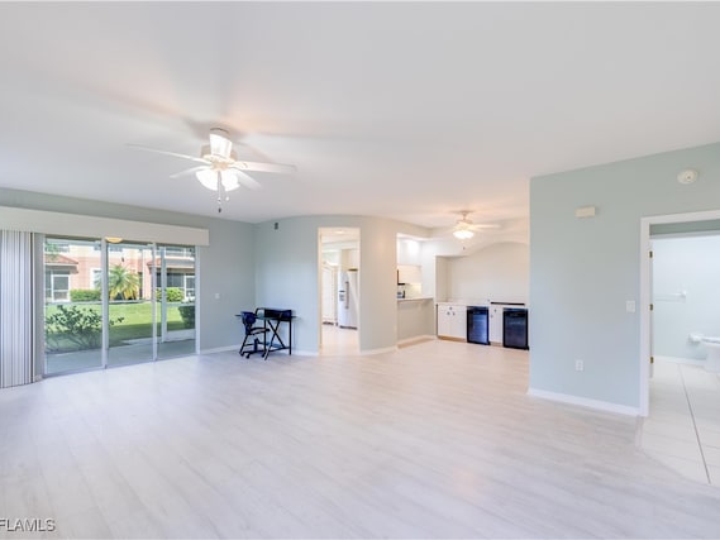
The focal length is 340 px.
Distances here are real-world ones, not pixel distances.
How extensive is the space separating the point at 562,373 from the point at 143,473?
4.14 metres

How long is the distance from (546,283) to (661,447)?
71.9 inches

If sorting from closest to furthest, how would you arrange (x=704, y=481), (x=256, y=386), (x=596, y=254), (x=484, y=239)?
(x=704, y=481), (x=596, y=254), (x=256, y=386), (x=484, y=239)

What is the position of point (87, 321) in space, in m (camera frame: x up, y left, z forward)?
(-0.82, 4.28, 5.49)

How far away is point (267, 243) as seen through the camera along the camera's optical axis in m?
7.21

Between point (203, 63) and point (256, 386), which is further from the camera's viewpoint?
point (256, 386)

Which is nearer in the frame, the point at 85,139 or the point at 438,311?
the point at 85,139

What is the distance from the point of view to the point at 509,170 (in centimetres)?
374

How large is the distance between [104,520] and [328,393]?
2439 millimetres

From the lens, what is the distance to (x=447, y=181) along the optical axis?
4188 mm

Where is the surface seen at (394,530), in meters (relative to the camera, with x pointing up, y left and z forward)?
(-1.46, -0.19, 1.88)

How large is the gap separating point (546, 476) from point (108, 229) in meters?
6.49

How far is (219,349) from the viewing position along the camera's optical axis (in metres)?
6.87

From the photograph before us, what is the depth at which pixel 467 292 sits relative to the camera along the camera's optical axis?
8.26 metres

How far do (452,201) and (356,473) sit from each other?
408 cm

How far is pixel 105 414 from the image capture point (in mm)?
3626

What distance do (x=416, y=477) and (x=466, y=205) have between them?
4230mm

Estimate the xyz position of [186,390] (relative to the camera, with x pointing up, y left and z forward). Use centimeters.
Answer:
(-154, 221, 441)

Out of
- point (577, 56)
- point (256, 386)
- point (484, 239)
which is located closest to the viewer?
point (577, 56)

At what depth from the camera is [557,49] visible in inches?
69.6

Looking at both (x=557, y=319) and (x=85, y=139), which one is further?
(x=557, y=319)

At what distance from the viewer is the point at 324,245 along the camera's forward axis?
33.0ft

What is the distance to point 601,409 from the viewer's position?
11.6 ft
